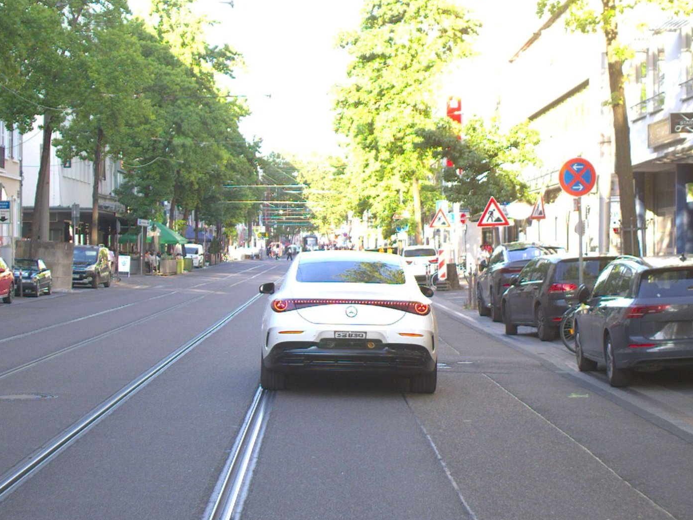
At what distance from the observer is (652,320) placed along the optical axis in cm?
1850

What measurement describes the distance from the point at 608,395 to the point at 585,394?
28cm

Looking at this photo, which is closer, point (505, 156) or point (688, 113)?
point (688, 113)

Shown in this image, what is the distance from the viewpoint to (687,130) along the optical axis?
36.5 m

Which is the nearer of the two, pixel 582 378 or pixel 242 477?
pixel 242 477

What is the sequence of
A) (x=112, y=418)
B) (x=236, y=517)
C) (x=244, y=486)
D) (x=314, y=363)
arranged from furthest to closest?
(x=314, y=363) > (x=112, y=418) > (x=244, y=486) > (x=236, y=517)

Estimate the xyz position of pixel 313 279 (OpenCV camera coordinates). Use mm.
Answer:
(-326, 193, 17145)

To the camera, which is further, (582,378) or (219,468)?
(582,378)

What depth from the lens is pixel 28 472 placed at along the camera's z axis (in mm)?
11517

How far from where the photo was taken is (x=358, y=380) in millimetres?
16692

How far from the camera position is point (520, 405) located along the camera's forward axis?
663 inches

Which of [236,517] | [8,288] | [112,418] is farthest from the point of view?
[8,288]

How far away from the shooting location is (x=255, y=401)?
54.6 ft

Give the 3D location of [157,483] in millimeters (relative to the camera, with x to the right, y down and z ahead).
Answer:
(-1221, 1432, 11012)

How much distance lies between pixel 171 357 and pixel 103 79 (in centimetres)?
3776

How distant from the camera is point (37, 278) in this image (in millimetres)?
56061

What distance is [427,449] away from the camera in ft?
42.9

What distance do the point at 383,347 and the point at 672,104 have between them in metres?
28.7

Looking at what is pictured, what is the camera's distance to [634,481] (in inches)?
451

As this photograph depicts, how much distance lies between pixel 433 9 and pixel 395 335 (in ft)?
209

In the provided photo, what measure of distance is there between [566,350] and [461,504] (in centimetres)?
1559

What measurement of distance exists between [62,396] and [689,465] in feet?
22.9

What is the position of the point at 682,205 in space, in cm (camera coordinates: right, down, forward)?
(972, -158, 4982)
